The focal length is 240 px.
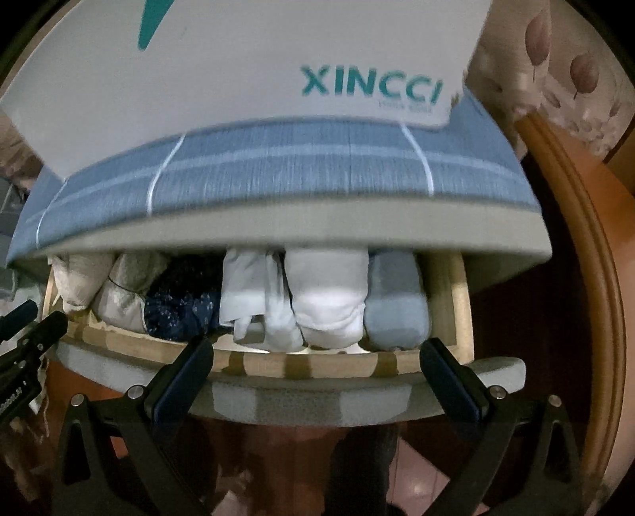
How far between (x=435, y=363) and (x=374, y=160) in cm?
9.3

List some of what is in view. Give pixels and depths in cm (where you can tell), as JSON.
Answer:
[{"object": "pale blue roll", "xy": [397, 305]}, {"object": "white box", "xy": [237, 79], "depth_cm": 9.2}, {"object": "white roll", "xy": [328, 297]}]

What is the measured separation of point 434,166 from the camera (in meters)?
0.100

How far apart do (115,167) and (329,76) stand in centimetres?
13.9

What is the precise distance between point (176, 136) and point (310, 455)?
55.5cm

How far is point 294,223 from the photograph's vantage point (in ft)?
0.308

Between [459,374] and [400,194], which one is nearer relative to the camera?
[459,374]

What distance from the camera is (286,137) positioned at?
0.107m

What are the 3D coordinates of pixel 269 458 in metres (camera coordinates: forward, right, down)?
(0.398, -0.088, 0.399)

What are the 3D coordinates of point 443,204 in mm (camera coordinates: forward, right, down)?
(100, 62, -30)

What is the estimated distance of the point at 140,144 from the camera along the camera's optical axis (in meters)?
0.117

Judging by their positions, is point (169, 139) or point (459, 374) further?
point (169, 139)

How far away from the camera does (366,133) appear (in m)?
0.109

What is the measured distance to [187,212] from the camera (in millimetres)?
95

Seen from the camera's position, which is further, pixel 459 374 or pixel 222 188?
pixel 222 188

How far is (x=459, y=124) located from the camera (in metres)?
0.118

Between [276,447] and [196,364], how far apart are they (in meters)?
0.461

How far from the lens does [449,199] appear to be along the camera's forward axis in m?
0.100
